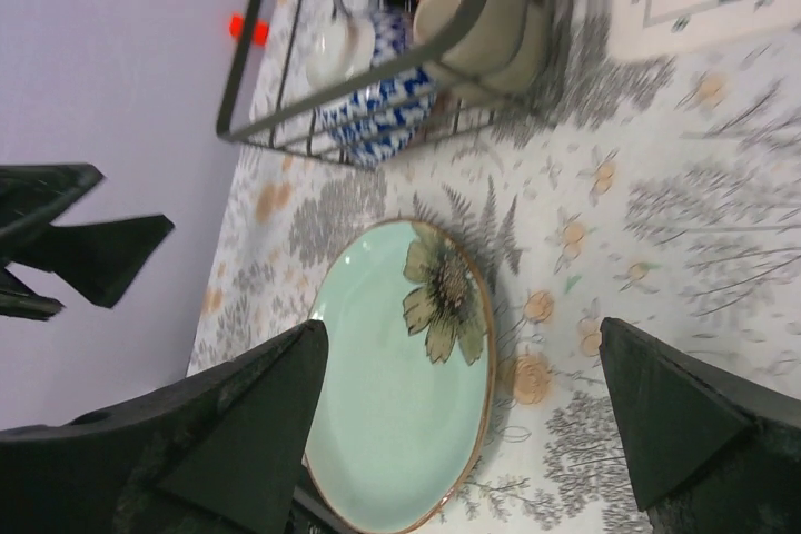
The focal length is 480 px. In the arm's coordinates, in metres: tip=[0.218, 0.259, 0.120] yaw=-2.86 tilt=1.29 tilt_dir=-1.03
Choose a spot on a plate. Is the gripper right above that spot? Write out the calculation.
Plate: pixel (403, 300)
Where the gripper would land: (623, 364)
Offset right in the image ≈ -0.150 m
Offset up in the image ≈ 0.056 m
Image right, in the arm's axes = (cos(yaw), sin(yaw)) = (cos(-2.86), sin(-2.86)) = (-0.961, -0.278)
Image up, in the arm's axes = (-sin(yaw), cos(yaw)) = (0.278, -0.961)
Move = offset right * image right + offset up * image up = -0.150 * (-0.961, -0.278) + 0.056 * (0.278, -0.961) = (0.160, -0.012) m
Goal = tip + move = (0.218, 0.259) + (0.160, -0.012) = (0.378, 0.247) m
Distance to move = sqrt(0.160^2 + (-0.012)^2) = 0.160 m
Lined up (within 0.02 m)? 0.160 >= 0.02, so no
